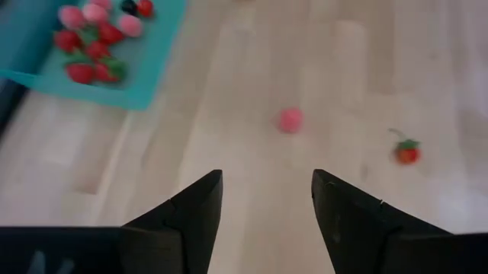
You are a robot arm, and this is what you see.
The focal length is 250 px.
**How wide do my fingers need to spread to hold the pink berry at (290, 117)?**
It measures about 28 mm.

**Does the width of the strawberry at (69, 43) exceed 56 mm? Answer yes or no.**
No.

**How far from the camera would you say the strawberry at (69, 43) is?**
344 mm or so.

